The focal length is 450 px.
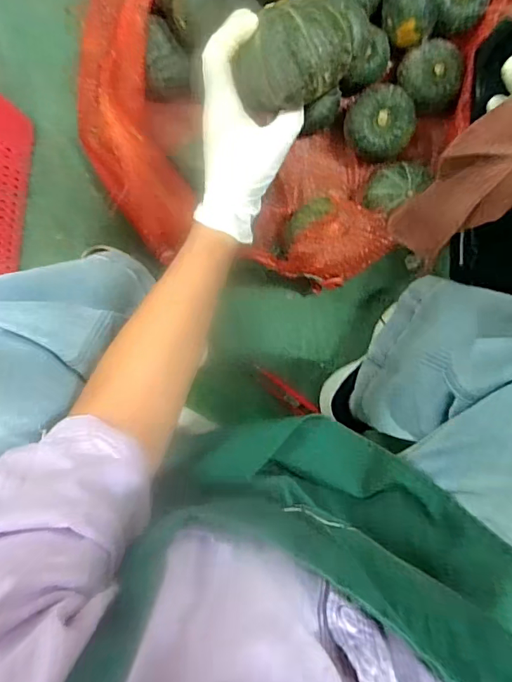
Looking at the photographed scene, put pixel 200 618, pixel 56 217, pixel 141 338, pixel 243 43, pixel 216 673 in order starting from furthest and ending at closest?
pixel 56 217 > pixel 141 338 > pixel 243 43 > pixel 200 618 > pixel 216 673

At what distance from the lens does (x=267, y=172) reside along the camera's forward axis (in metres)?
0.349

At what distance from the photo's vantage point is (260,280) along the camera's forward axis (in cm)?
77.3

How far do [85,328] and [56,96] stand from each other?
1.769 ft

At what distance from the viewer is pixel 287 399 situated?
801 mm

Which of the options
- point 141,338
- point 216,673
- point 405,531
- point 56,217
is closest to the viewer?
point 216,673

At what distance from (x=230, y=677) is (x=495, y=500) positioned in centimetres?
27.0

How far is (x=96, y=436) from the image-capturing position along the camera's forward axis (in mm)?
328

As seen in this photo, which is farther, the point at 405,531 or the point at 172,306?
the point at 405,531

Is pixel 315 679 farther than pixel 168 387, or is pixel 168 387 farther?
pixel 168 387

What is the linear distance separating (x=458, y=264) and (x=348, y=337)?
21.7cm

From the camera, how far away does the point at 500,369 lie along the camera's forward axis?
0.392m

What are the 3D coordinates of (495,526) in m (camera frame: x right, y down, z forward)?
(0.181, 0.136, 0.379)

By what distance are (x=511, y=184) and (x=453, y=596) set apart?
0.252 m

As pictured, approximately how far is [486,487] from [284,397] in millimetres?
437

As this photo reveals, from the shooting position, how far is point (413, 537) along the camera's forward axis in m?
0.414

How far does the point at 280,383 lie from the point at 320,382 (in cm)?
7.1

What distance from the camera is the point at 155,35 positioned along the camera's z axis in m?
0.597

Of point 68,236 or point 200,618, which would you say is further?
point 68,236

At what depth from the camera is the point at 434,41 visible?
641 mm

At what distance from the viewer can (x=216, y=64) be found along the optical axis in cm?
31.0

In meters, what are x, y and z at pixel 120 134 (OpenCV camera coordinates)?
(-0.205, -0.315, 0.626)

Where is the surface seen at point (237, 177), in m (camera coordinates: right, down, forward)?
(-0.016, -0.135, 0.349)
